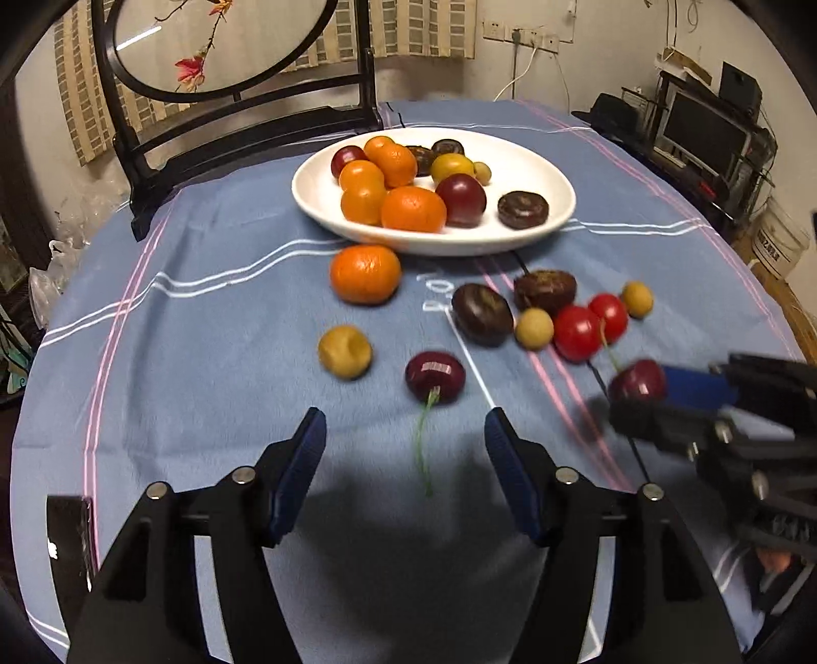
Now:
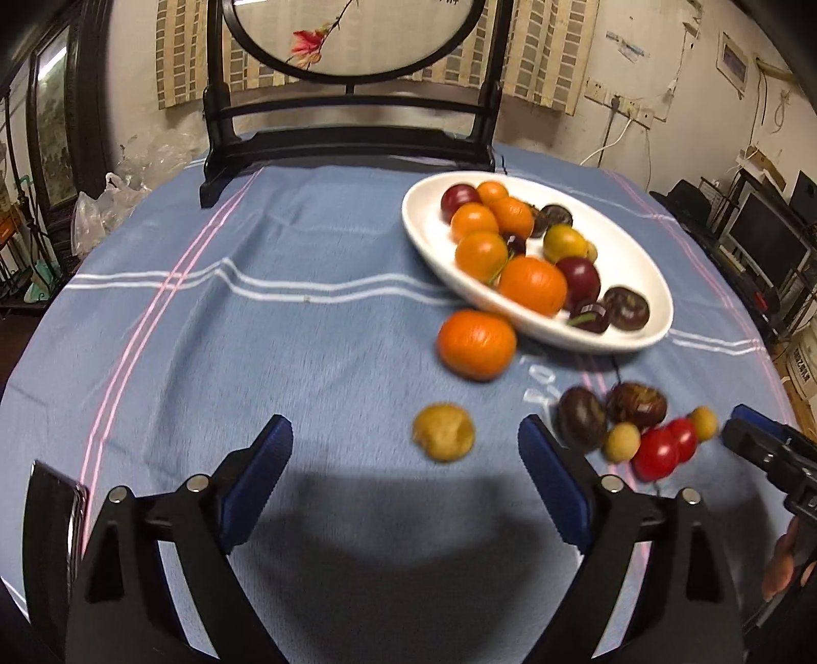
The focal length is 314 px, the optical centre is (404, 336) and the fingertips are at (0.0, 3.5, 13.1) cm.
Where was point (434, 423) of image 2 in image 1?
[328, 343]
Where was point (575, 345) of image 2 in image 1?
[462, 250]
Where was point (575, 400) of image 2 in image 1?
[463, 295]
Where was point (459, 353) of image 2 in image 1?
[347, 284]
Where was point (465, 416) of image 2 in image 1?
[355, 330]
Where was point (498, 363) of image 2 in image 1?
[384, 283]
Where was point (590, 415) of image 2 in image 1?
[482, 305]
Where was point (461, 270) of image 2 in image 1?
[349, 219]
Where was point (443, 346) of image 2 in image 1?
[334, 283]
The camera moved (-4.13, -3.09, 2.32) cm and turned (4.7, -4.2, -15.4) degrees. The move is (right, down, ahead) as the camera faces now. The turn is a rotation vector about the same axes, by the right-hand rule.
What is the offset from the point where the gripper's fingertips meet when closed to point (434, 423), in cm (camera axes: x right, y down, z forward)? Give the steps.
In image 1: (328, 343)
Lens distortion: small
Corrected for the turn = (328, 343) rotated by (-4.7, 4.2, 15.4) degrees = (349, 351)
Parallax in x = 349 - 434 = -85 px
Pixels from centre = 349 - 404 = -55 px
Depth = (focal length * move right - pixels from centre * move ahead) / parallax = (314 * (-4.13) - (-55) * 2.32) / (-85) = (-1296.82 - (-127.6)) / (-85) = -1169.22 / (-85) = 13.8 cm
Right of the camera: about 1.4 cm
Down from the camera: about 4.0 cm
Offset = (right, down, depth) - fingertips = (1.4, 4.0, 13.8) - (0.0, 3.5, 13.1) = (1.4, 0.5, 0.7) cm
Would closing now pinch that exact spot? maybe
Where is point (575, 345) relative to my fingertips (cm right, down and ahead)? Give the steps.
In image 1: (462, 250)
Lens distortion: too large to triangulate
Depth by eye: about 16.3 cm
Right of the camera: about 9.9 cm
Down from the camera: about 0.5 cm
Offset = (right, down, depth) - fingertips = (9.9, 0.5, 16.3) - (0.0, 3.5, 13.1) = (9.9, -3.0, 3.2) cm
Would closing now pinch that exact spot? no
